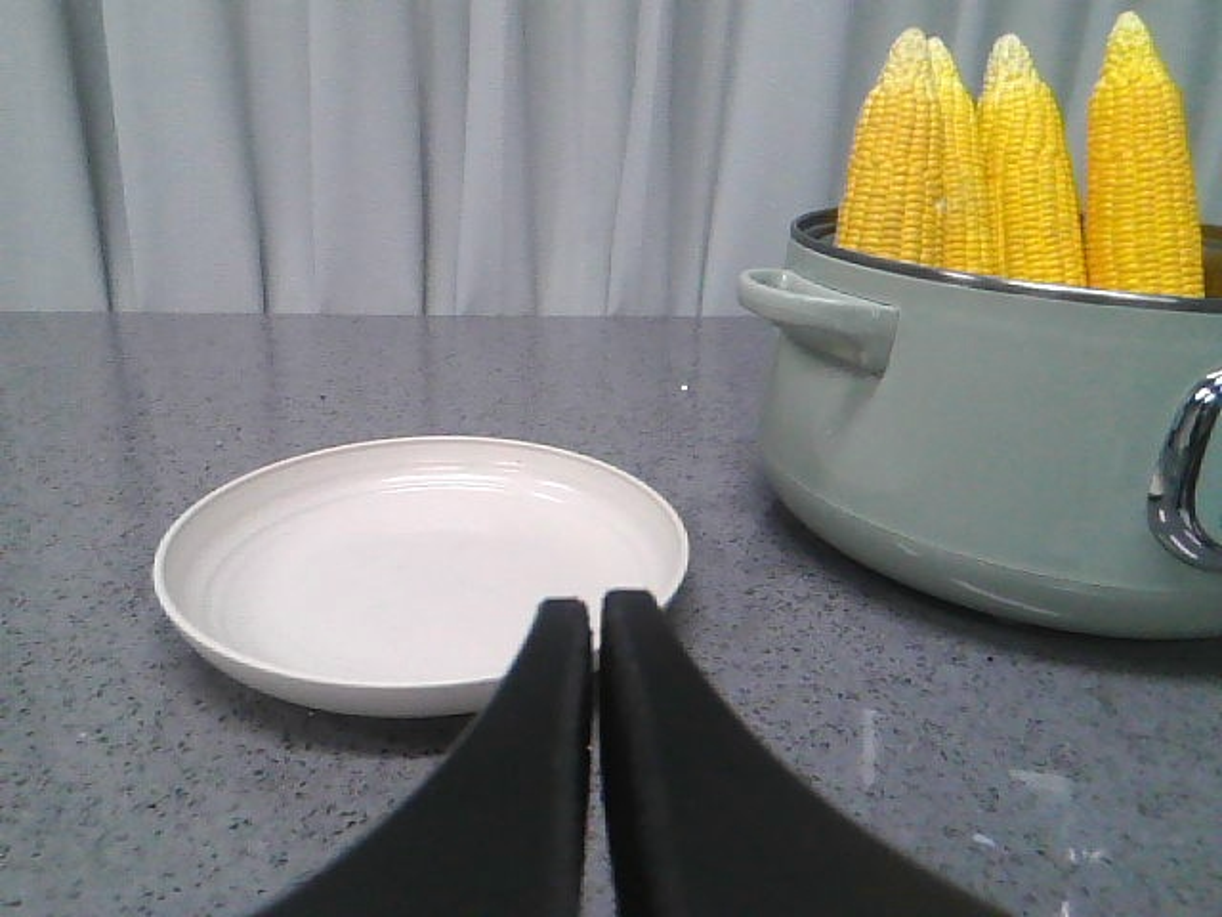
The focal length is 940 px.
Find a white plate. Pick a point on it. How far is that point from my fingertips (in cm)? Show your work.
Where the fingertips would meet: at (588, 654), depth ≈ 12.0 cm
White plate: at (363, 577), depth ≈ 37.3 cm
Forward = object depth - fingertip depth = 37.3 - 12.0 = 25.3 cm
Right of the fingertips ≈ -8.8 cm
Down from the fingertips ≈ 3.3 cm
Distance = √(forward² + right² + down²) = √(25.3² + (-8.8)² + 3.3²) = 27.0 cm
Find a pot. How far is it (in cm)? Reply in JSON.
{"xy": [995, 440], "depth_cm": 32.8}
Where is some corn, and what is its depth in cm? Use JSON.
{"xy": [1142, 220], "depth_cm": 43.7}
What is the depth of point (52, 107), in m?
0.721
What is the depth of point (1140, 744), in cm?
30.6
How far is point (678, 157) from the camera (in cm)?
80.1
